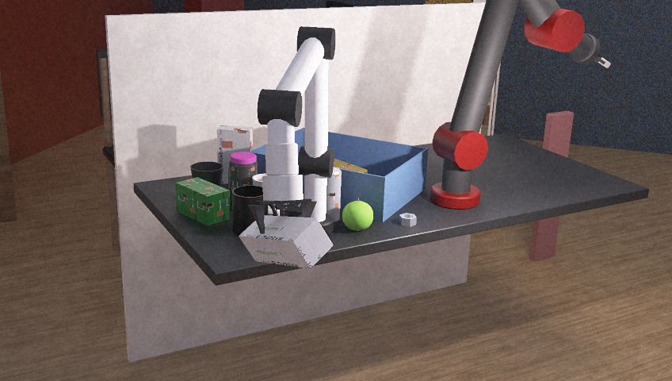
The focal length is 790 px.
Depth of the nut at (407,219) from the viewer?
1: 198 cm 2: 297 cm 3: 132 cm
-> 1
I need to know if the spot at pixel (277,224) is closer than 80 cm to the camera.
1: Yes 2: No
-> 2
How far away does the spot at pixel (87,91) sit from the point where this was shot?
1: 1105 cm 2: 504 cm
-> 2
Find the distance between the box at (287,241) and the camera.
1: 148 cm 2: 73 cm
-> 1
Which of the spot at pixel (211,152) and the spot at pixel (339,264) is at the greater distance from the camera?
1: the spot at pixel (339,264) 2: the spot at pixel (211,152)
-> 1
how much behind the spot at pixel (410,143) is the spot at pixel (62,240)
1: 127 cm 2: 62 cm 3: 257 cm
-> 2
